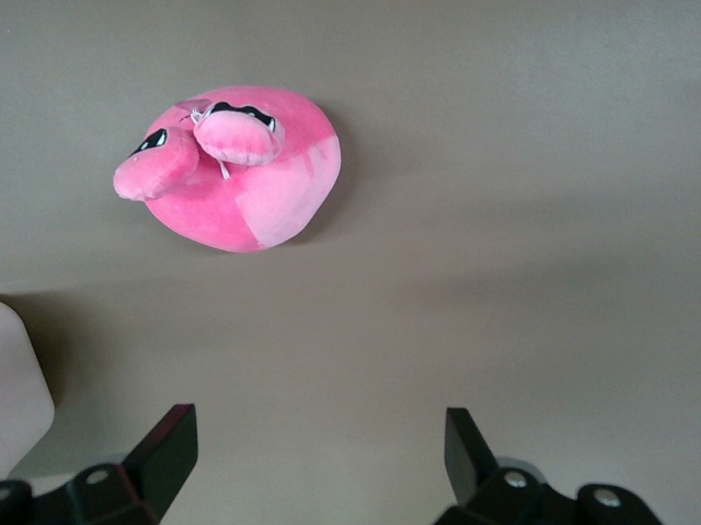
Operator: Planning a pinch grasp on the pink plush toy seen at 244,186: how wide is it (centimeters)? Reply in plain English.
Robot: Width-wise, the pink plush toy seen at 244,186 comes in at 14.8 cm.
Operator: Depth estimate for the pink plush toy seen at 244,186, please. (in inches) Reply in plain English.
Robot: Relative to the camera, the pink plush toy seen at 244,186 sits at a depth of 12.7 in.
